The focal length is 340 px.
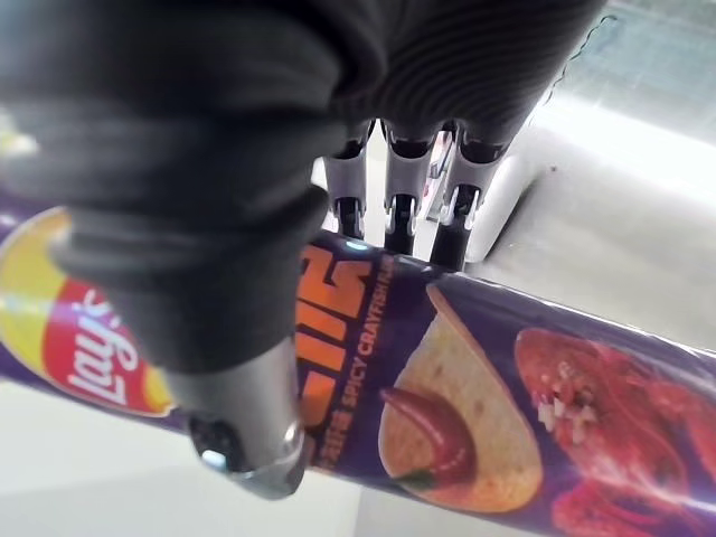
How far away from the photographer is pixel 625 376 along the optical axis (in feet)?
0.313

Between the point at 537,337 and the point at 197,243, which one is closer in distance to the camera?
the point at 197,243

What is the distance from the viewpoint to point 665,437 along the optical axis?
0.294ft

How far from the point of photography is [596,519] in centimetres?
8.9

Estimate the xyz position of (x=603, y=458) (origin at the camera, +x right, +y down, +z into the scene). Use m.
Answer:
(0.067, 0.047, 0.089)

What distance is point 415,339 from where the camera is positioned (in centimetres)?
9.5

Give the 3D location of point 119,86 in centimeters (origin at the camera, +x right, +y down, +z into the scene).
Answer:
(-2.6, -2.2, 3.8)

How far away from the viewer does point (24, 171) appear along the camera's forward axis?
4.4 centimetres

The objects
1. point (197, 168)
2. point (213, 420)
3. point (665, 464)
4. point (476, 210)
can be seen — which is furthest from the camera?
point (476, 210)

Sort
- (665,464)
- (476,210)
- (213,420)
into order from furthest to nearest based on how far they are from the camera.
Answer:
(476,210)
(665,464)
(213,420)

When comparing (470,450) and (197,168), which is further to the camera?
(470,450)

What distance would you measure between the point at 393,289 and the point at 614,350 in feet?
0.222

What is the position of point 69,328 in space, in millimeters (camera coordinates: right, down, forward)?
(-72, 12, 87)

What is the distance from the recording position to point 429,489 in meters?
0.090

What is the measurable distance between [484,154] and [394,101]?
4.9cm

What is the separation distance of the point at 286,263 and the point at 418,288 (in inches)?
2.13

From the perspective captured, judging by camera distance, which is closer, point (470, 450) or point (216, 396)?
point (216, 396)

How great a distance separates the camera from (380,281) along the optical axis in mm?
99

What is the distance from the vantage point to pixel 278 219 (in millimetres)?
51

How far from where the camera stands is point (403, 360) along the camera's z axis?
0.094 meters
